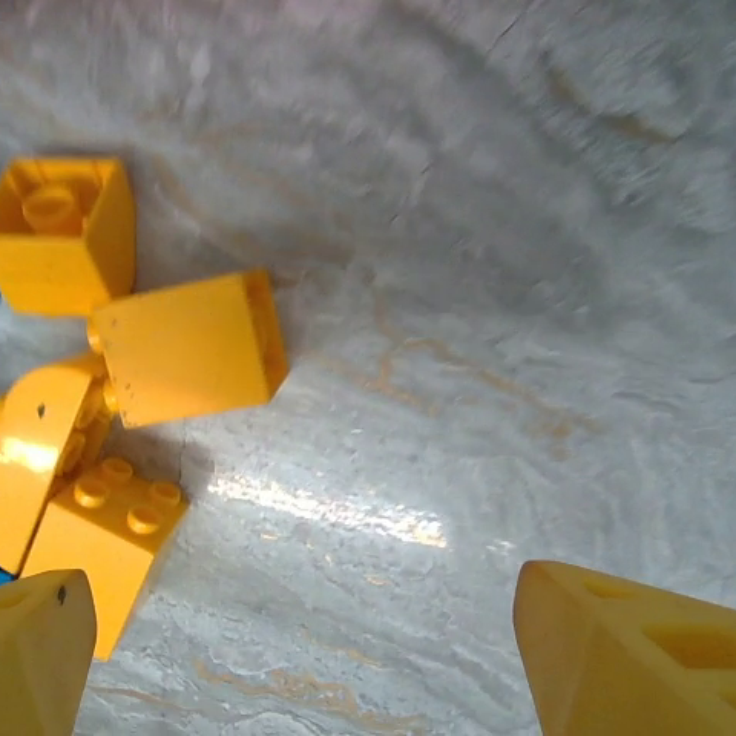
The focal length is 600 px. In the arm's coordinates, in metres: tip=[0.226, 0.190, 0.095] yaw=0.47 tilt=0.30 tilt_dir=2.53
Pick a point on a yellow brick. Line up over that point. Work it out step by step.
Yellow brick: at (105, 537)
Spot straight below the gripper: (344, 439)
Error right in the image ≈ -0.060 m
Error up in the image ≈ -0.019 m
Image right, in the arm's axes = (cos(yaw), sin(yaw)) = (cos(0.47), sin(0.47)) = (0.892, 0.453)
Image up, in the arm's axes = (-sin(yaw), cos(yaw)) = (-0.453, 0.892)
Move = error right * image right + error up * image up = -0.060 * (0.892, 0.453) + (-0.019) * (-0.453, 0.892) = (-0.045, -0.044) m
Target = tip + move = (0.226, 0.190) + (-0.045, -0.044) = (0.181, 0.146) m
Distance to move = sqrt((-0.045)^2 + (-0.044)^2) = 0.063 m
Lined up to begin with (within 0.02 m)? 0.063 >= 0.02, so no
